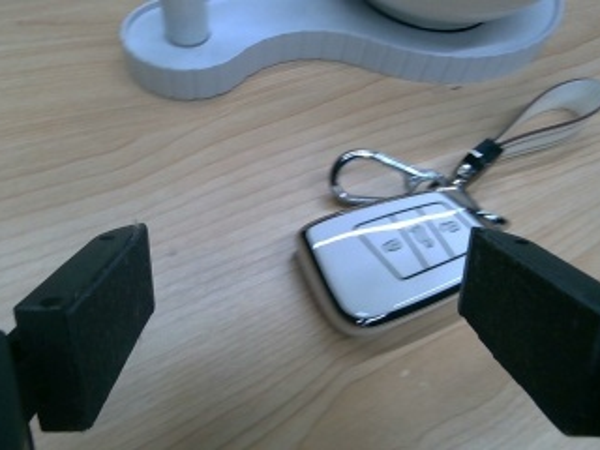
**Question:** please estimate depth for the car key @ (390, 257)
[centimeters]
**Answer:** Approx. 13.0 cm.

**Question:** Pixel (465, 156) and pixel (462, 212): which is further from the camera?
**Answer:** Pixel (465, 156).

**Question:** Is pixel (229, 104) set back farther from the camera than pixel (120, 336)? Return a boolean.
**Answer:** True

**Question:** Could you estimate how far pixel (177, 55) is from the camera, in centimeters?
**Answer:** Approx. 17.2 cm.

